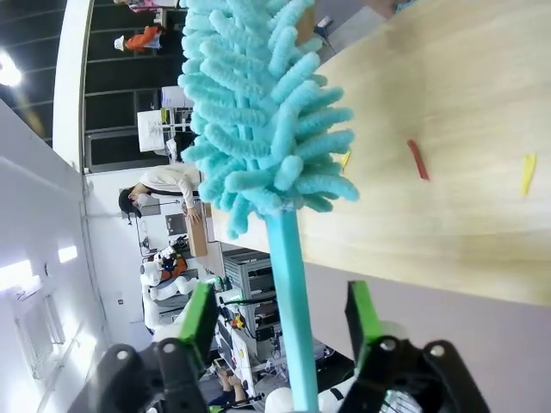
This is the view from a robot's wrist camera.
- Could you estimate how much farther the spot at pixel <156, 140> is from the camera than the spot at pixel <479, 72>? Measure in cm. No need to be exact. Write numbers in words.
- Four hundred sixty-nine centimetres.
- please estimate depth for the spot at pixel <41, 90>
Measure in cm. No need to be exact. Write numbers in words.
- Four hundred sixty-five centimetres.
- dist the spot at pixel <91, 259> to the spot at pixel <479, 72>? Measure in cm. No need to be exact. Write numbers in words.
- Six hundred sixty-five centimetres.
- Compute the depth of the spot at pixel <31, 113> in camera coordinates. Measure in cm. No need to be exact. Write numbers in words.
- Four hundred sixty-one centimetres.
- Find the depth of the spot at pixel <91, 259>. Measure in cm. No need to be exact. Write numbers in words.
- Five hundred forty-nine centimetres.
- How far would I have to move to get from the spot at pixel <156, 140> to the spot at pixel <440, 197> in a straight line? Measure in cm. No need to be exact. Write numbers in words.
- Five hundred twenty-three centimetres.
